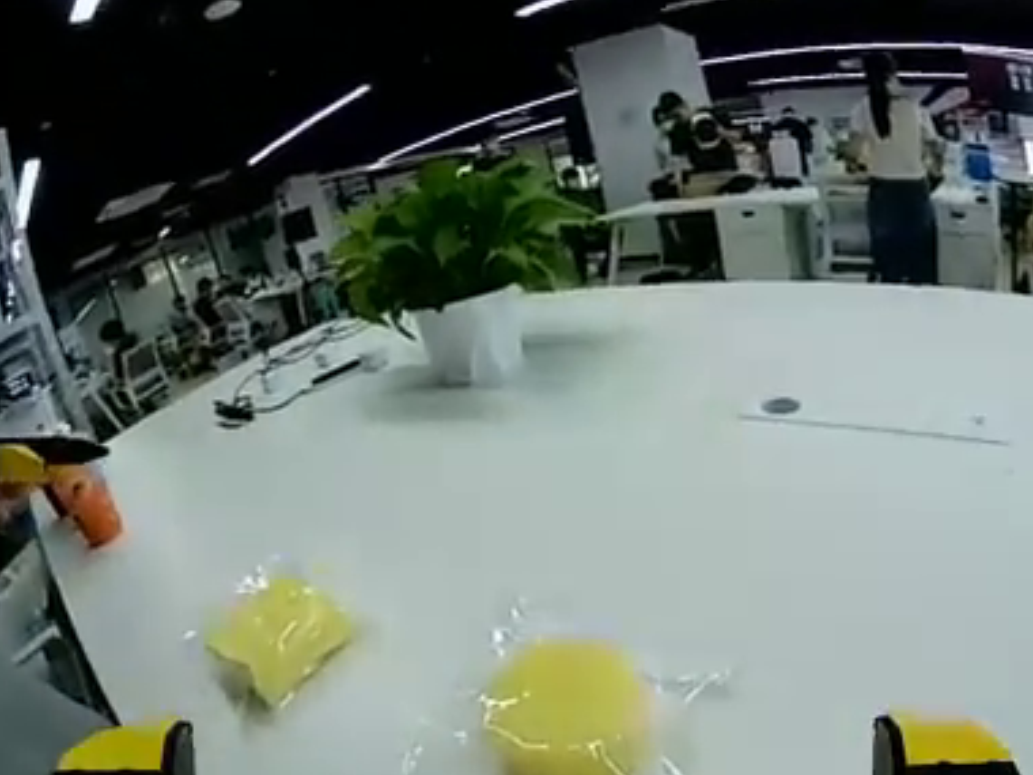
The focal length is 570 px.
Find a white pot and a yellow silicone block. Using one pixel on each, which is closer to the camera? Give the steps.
White pot: pixel (471, 338), depth: about 77.3 cm
Yellow silicone block: pixel (286, 629), depth: about 35.5 cm
Depths: 35.5 < 77.3
Closer: yellow silicone block
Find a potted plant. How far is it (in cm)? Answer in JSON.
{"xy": [441, 254], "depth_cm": 63.8}
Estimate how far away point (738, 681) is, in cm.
28.3
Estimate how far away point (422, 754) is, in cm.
28.8
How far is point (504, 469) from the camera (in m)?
0.573
